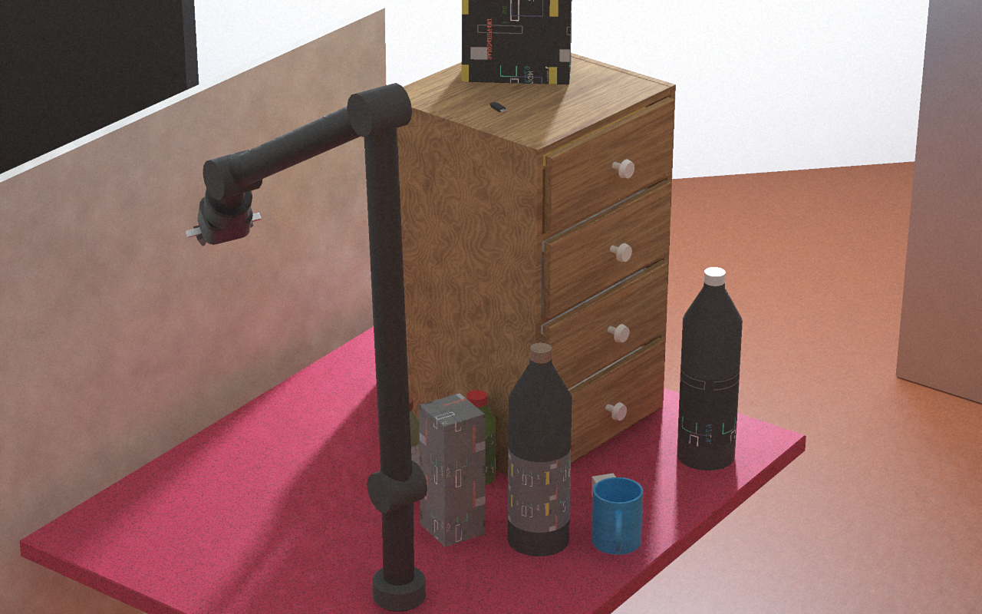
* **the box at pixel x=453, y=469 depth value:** 11.2 ft.
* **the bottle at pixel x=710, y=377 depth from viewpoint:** 11.7 ft.
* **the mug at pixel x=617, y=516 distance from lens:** 11.1 ft.
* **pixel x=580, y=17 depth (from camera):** 20.3 ft.
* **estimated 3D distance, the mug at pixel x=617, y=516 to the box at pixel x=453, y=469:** 0.8 ft.
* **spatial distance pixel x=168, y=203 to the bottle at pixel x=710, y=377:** 2.8 ft.
